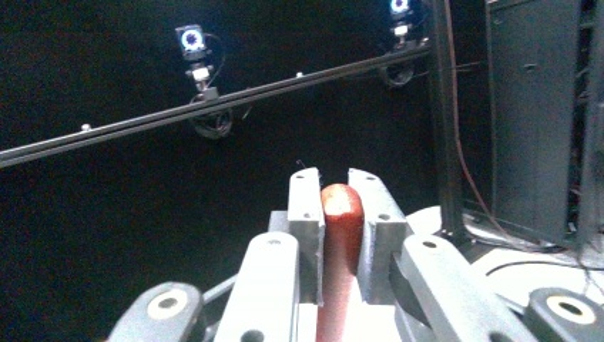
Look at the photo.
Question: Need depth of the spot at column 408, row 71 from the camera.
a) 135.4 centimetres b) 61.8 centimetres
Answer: a) 135.4 centimetres

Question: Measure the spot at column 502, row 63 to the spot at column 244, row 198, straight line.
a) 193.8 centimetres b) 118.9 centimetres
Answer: b) 118.9 centimetres

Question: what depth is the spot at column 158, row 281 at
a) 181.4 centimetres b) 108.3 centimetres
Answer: b) 108.3 centimetres

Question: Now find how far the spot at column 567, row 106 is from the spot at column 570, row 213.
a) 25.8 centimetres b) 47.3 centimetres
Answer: b) 47.3 centimetres

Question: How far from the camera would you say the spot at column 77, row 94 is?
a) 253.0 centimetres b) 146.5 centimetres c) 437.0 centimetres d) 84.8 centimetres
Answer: d) 84.8 centimetres

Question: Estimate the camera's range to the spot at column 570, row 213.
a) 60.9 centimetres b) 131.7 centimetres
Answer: b) 131.7 centimetres

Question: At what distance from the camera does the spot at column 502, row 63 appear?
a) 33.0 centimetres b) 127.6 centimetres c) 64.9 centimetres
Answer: b) 127.6 centimetres

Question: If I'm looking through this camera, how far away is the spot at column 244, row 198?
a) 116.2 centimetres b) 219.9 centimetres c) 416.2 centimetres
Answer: a) 116.2 centimetres

